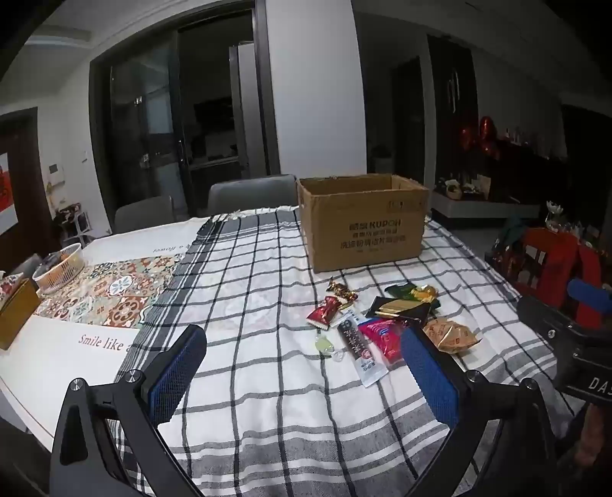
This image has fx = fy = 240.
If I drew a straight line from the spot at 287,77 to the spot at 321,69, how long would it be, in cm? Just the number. 23.4
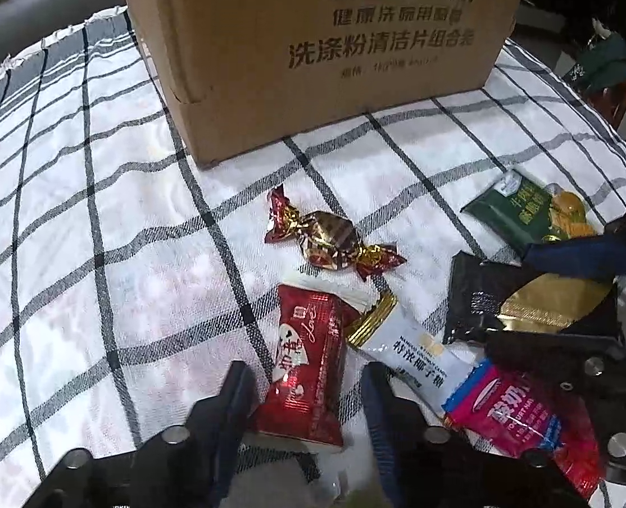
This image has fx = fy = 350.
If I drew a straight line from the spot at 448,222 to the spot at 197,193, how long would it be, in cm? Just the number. 12.7
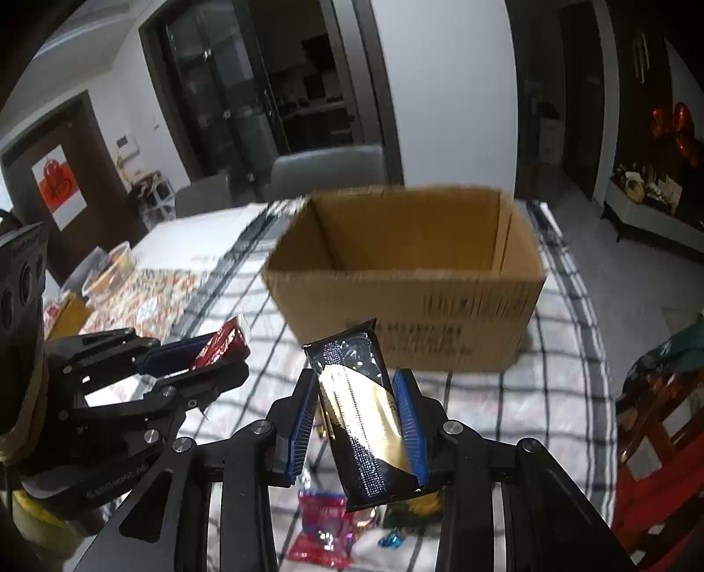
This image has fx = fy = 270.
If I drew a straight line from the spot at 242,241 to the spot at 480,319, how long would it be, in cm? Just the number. 57.1
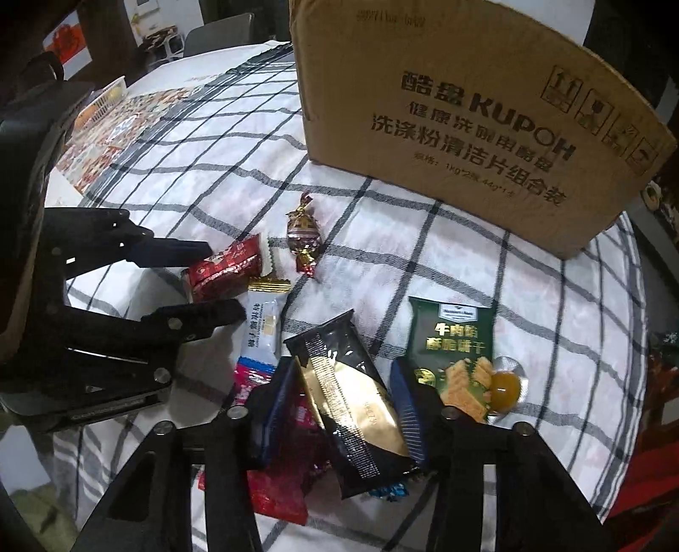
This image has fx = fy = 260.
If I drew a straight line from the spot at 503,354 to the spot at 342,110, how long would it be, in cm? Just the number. 18.3
